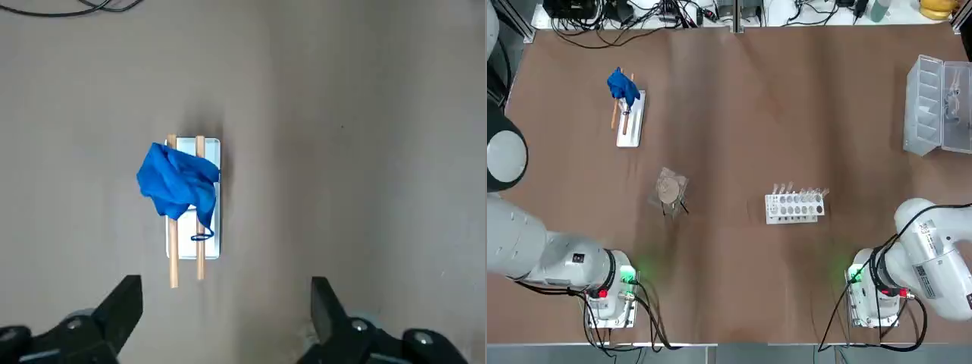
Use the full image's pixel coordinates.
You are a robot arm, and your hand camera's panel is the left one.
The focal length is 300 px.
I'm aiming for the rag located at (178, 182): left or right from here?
left
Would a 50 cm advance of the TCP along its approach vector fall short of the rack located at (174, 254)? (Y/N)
N
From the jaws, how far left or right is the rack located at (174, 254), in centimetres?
11.0 cm to the left
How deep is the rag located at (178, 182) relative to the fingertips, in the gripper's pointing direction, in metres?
0.251 m
